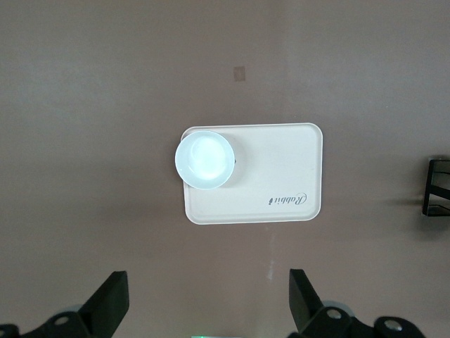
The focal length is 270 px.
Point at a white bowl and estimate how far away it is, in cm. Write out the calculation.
Location: (205, 154)
Opposite edges: (175, 160), (234, 160)
Size in the image = 234 - 175 = 59 px
True size ≈ 11.9 cm
Depth = focal length × true size / size in the image = 270 × 11.9 / 59 = 54.5 cm
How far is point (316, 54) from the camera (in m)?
0.56
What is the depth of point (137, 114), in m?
0.58
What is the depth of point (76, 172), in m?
0.60
